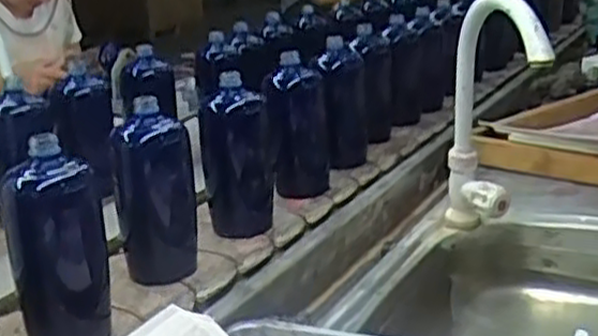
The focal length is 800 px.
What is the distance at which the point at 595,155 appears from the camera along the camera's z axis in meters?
1.066

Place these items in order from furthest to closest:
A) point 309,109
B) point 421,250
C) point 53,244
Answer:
point 309,109, point 421,250, point 53,244

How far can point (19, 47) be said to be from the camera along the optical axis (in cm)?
197.8

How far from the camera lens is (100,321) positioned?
0.737 meters

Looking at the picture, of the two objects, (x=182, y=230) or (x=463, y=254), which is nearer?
(x=182, y=230)

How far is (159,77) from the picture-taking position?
4.064ft

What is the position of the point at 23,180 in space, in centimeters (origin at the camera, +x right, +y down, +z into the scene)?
(-23.8, 1.1, 68.5)

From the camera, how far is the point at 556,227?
98.6 centimetres

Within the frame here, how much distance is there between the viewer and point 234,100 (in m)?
0.945

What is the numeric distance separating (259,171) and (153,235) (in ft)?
0.720

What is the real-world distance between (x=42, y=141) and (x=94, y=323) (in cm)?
17.3

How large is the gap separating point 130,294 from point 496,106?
97.2cm

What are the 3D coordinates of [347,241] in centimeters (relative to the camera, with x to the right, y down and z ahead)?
(5.8, 8.8, 96.1)

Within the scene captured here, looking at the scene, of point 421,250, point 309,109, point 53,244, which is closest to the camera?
point 53,244

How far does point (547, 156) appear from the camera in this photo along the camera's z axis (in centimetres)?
111.2

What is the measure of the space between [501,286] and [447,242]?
0.262 feet

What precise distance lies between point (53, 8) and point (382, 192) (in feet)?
4.330

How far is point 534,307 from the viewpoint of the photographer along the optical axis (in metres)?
0.916

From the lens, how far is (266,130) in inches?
40.91

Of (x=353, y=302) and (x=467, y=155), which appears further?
(x=467, y=155)

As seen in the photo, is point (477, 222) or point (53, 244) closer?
point (53, 244)

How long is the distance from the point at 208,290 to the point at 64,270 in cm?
14.7

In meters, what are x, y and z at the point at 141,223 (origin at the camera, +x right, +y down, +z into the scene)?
(-0.166, 0.058, 0.847)
